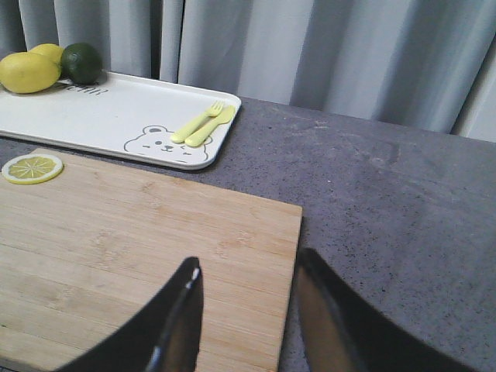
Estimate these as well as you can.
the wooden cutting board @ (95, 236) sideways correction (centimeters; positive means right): -14.2
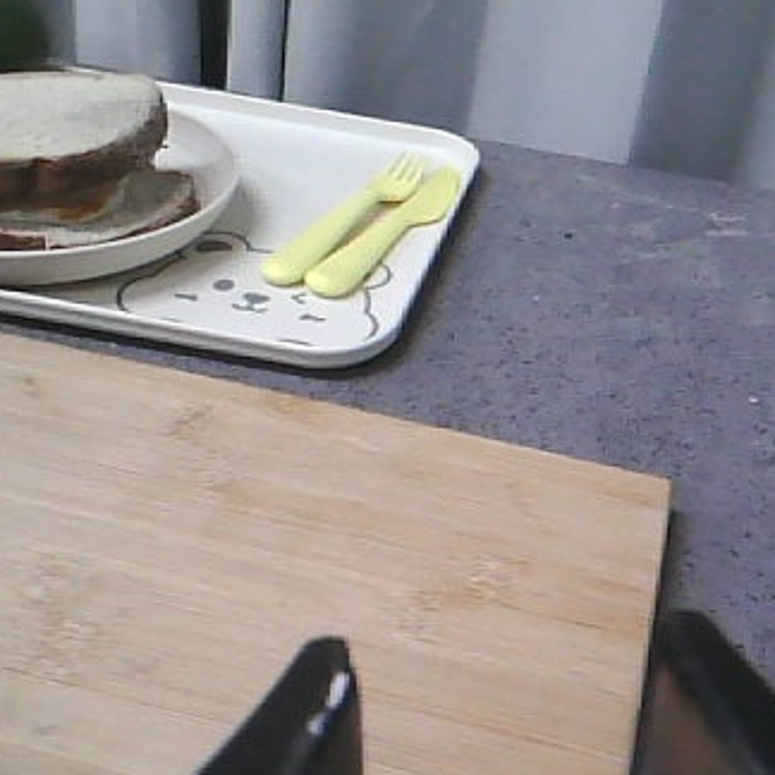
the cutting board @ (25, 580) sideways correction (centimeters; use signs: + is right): -14.2
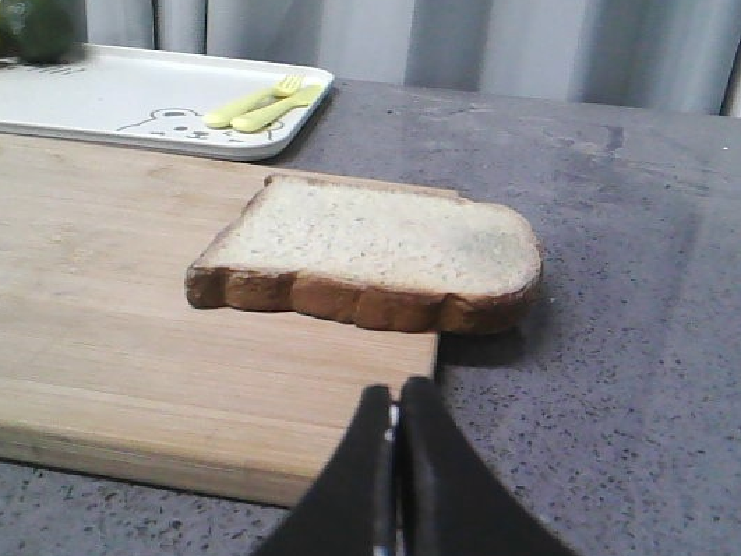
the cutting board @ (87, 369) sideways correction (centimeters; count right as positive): -10.6
